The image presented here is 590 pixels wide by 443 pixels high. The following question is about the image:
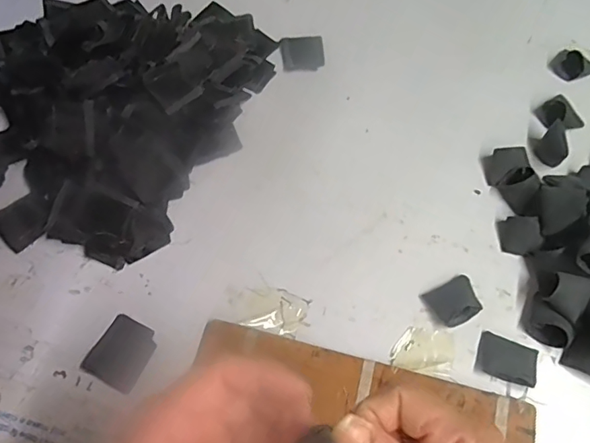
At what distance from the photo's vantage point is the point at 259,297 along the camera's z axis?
1.495ft

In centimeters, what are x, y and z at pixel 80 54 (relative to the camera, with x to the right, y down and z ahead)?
(-21.2, -16.5, 48.3)

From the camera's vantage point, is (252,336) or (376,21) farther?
(376,21)

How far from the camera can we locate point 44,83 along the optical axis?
48.4cm

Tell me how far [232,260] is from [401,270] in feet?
0.525

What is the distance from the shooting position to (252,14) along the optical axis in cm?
60.5

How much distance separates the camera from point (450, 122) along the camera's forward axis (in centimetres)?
54.3

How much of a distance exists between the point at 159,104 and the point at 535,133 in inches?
15.49

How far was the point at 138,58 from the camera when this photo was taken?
0.495 metres

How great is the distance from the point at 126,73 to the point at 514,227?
40.5 centimetres

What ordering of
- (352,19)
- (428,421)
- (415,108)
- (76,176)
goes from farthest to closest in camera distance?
(352,19)
(415,108)
(76,176)
(428,421)

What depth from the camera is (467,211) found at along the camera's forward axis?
0.494 metres

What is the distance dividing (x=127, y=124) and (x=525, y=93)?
43.2 centimetres

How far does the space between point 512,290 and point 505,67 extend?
27.6cm

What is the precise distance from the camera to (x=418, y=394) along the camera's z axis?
0.217 metres

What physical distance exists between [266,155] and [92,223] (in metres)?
0.184

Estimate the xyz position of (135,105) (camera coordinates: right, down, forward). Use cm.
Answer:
(-15.7, -11.4, 48.3)

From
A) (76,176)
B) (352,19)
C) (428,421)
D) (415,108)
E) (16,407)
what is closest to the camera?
(428,421)

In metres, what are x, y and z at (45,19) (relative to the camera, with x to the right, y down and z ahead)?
(-0.275, -0.223, 0.537)

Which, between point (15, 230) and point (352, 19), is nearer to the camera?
point (15, 230)

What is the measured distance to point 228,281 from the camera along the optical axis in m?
0.462

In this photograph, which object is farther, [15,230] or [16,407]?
[15,230]

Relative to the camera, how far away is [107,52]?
483 millimetres
